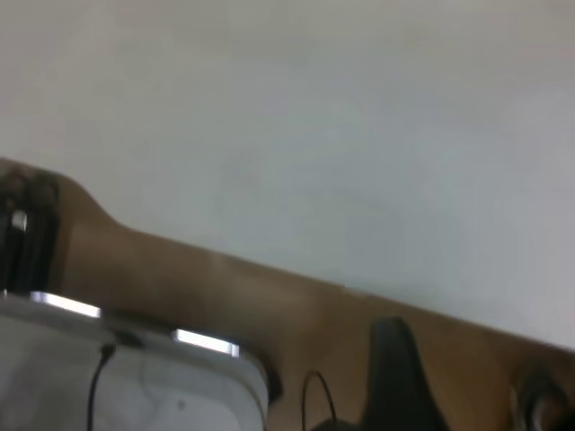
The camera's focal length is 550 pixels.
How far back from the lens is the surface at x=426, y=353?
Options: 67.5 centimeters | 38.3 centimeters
38.3 centimeters
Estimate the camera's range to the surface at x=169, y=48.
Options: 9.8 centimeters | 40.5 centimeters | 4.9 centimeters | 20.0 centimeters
40.5 centimeters
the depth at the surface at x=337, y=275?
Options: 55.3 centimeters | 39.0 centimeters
39.0 centimeters
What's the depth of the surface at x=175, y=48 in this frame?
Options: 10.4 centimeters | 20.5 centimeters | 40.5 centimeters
40.5 centimeters
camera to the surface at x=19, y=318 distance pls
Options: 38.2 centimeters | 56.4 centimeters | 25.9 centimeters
38.2 centimeters
